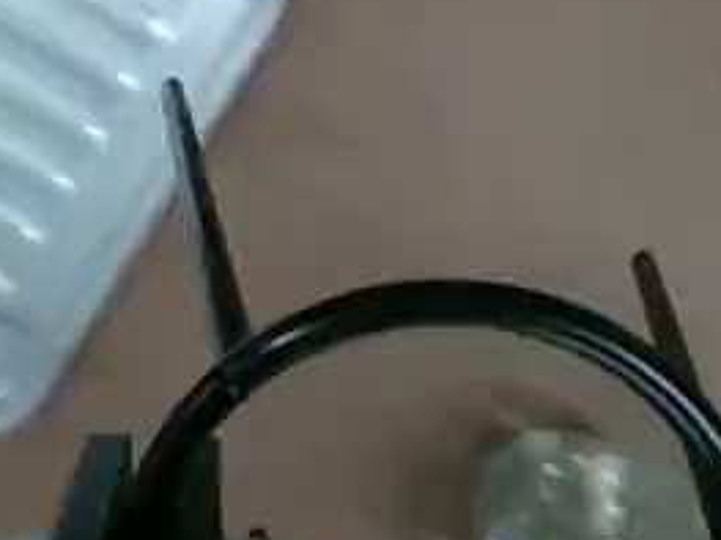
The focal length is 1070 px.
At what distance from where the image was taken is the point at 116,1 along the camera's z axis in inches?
12.71

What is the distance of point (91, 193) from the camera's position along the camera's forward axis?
33.6 centimetres

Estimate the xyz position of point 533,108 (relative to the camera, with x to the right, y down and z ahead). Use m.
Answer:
(0.057, -0.055, 0.366)

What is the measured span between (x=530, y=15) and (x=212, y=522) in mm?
267

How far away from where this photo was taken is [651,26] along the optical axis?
36.6cm

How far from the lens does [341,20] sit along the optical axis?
343 mm

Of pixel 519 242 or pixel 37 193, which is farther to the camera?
pixel 519 242

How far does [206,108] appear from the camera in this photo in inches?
13.22

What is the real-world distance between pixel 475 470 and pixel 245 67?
0.169 metres

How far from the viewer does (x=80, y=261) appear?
0.338m

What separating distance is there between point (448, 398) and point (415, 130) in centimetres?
9.8

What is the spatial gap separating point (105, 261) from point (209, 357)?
0.052m

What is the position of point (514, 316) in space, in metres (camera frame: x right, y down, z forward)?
(0.019, 0.005, 0.139)

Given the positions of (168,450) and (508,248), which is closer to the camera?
(168,450)

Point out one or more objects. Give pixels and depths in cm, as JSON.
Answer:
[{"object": "tripod", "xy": [442, 305], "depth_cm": 13.7}]

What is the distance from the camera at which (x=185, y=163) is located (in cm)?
28.5

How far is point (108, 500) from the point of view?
0.130 m

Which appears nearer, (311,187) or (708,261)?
(311,187)
